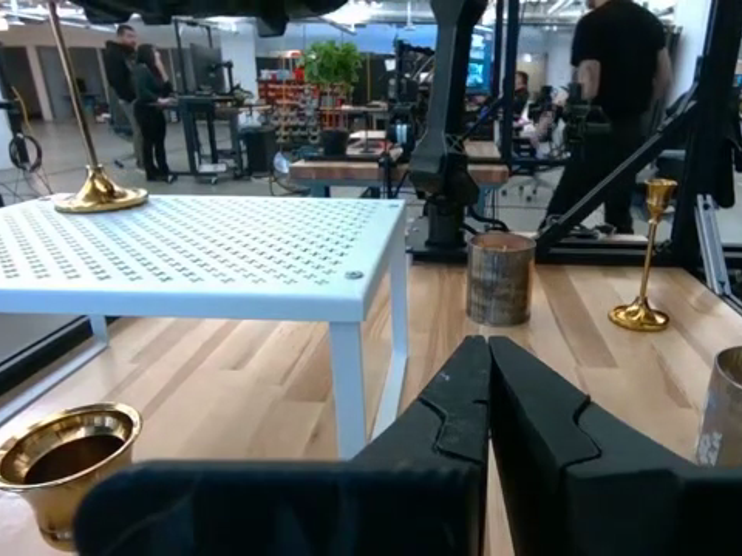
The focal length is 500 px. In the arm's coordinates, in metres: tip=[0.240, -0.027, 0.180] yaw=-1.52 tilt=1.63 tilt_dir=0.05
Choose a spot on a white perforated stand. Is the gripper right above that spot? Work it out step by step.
White perforated stand: pixel (198, 257)
Where the gripper would land: below the image
Gap right in the image ≈ -0.157 m
Gap up in the image ≈ 0.189 m
Image right, in the arm's axes = (cos(yaw), sin(yaw)) = (cos(-1.52), sin(-1.52)) = (0.051, -0.999)
Image up, in the arm's axes = (-sin(yaw), cos(yaw)) = (0.999, 0.051)
Move = gap right × image right + gap up × image up = -0.157 × (0.051, -0.999) + 0.189 × (0.999, 0.051) = (0.181, 0.166) m
Target = tip + move = (0.240, -0.027) + (0.181, 0.166) = (0.421, 0.139) m
Distance to move = √(0.181² + 0.166²) = 0.246 m
Lined up (within 0.02 m)? 0.246 ≥ 0.02, so no
